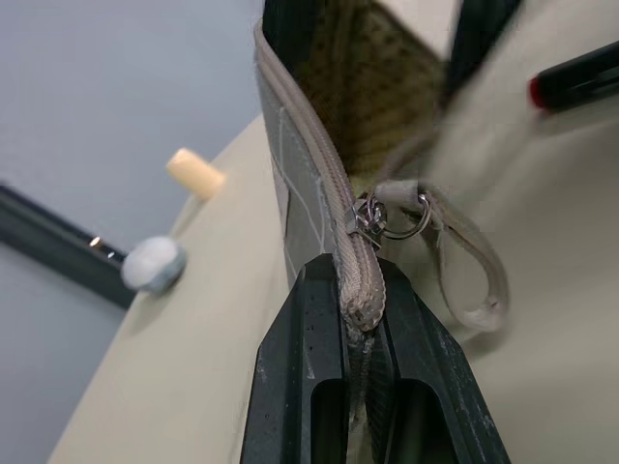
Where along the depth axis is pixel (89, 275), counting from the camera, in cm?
83

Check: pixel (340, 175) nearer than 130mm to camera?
Yes

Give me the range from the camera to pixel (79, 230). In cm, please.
82

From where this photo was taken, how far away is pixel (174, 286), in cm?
49

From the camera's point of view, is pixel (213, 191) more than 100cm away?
No

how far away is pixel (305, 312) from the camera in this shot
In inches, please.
3

